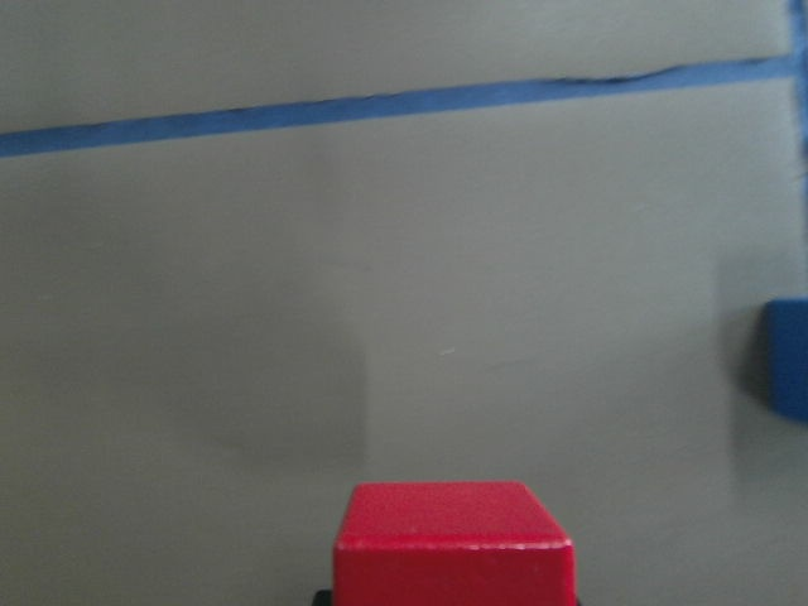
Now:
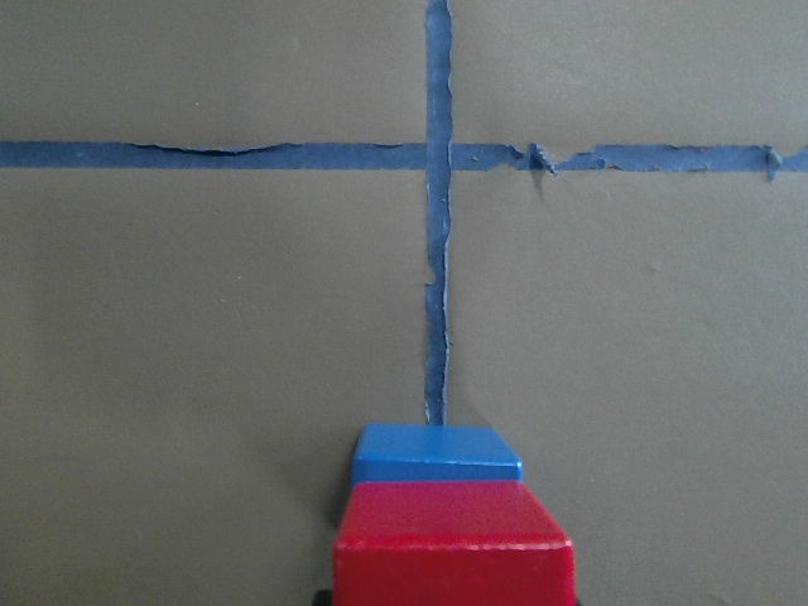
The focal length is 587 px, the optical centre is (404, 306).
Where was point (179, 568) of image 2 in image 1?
[629, 440]
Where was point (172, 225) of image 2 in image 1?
[589, 146]
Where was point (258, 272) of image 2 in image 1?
[666, 179]
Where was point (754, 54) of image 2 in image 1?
out of view
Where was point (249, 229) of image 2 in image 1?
[654, 143]
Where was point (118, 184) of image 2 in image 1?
[538, 116]
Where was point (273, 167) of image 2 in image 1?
[668, 87]
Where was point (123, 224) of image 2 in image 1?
[547, 150]
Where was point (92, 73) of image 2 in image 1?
[504, 20]
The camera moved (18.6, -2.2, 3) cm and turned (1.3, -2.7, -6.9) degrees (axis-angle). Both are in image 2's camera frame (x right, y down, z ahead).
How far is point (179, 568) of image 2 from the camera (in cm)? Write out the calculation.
Match in image 1: (629, 440)
Lens distortion: small
Corrected for the turn = (629, 440) rotated by (-1.3, 2.7, 6.9) degrees = (644, 485)
Parallax in x = 644 - 179 = 465 px
Pixels from centre = 644 - 404 = 240 px
Depth = (focal length · move right - pixels from centre · move ahead) / parallax = (587 · 18.6 - 240 · 3) / 465 = (10918.2 - 720) / 465 = 10198.2 / 465 = 21.9 cm
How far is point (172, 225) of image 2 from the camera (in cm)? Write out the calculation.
Match in image 1: (589, 146)
Lens distortion: small
Corrected for the turn = (589, 146) rotated by (-1.3, 2.7, 6.9) degrees = (636, 183)
Parallax in x = 636 - 172 = 464 px
Pixels from centre = 636 - 404 = 232 px
Depth = (focal length · move right - pixels from centre · move ahead) / parallax = (587 · 18.6 - 232 · 3) / 464 = (10918.2 - 696) / 464 = 10222.2 / 464 = 22.0 cm
